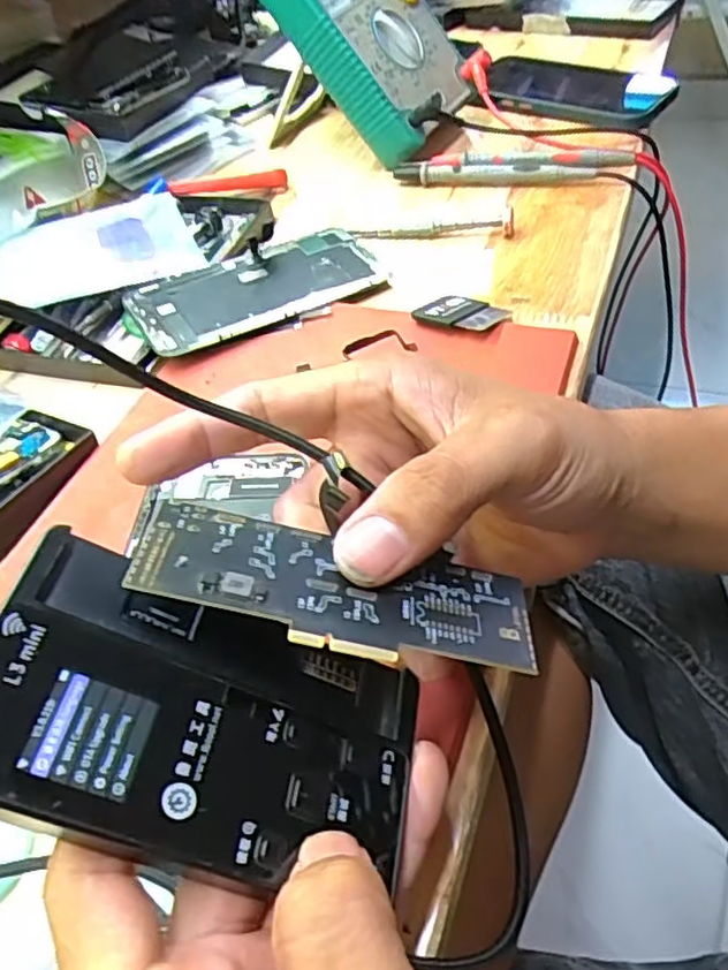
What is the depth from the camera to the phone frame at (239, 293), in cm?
39.9
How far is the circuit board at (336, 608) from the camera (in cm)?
18.2
